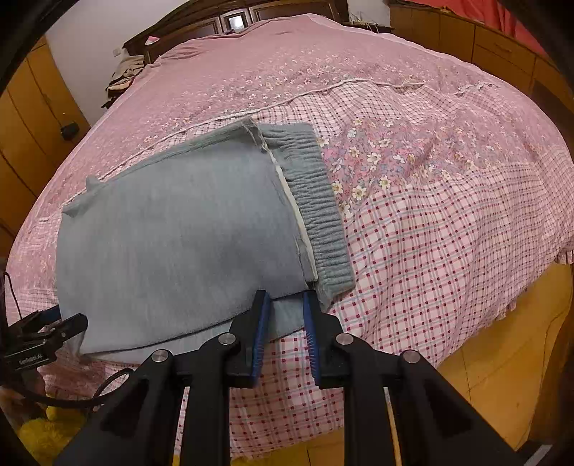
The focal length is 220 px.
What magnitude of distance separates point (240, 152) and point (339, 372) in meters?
0.14

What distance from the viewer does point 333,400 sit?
0.330 feet

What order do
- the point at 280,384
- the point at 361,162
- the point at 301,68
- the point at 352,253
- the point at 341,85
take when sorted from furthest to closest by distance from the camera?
1. the point at 301,68
2. the point at 341,85
3. the point at 361,162
4. the point at 352,253
5. the point at 280,384

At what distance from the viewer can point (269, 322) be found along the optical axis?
0.11 m

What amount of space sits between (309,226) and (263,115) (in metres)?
0.15

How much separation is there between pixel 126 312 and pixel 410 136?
25.3 cm

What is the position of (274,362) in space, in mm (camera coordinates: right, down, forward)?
(-7, 62, 102)

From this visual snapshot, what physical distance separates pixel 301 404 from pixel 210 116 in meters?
0.29

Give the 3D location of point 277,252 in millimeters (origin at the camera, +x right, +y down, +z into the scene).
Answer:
(-6, 6, 116)

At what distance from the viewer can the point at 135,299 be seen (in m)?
0.12

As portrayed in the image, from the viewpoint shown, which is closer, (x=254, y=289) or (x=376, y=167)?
(x=254, y=289)

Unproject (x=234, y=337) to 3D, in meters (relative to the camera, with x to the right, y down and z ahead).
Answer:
(-0.020, 0.037, 0.077)

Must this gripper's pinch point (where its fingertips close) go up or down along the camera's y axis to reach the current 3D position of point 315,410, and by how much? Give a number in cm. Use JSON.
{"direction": "down", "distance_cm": 6.0}

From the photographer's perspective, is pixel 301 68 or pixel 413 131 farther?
pixel 301 68

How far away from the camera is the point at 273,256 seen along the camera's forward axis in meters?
0.12

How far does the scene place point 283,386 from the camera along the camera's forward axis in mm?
100

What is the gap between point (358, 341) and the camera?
75mm

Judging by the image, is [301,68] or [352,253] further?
[301,68]

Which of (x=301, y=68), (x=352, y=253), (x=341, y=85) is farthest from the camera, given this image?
(x=301, y=68)

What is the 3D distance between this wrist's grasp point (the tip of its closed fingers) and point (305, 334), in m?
0.03

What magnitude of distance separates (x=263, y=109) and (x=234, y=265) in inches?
7.26

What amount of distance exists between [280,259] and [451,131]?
8.04 inches

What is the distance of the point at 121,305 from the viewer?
0.12 metres

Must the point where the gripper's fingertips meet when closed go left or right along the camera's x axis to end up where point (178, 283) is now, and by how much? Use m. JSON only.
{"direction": "left", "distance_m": 0.066}

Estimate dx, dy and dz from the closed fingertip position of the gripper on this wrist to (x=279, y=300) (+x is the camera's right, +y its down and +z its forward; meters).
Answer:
(-0.006, -0.006, -0.017)

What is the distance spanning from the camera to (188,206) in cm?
13.0

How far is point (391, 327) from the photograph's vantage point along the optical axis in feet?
0.39
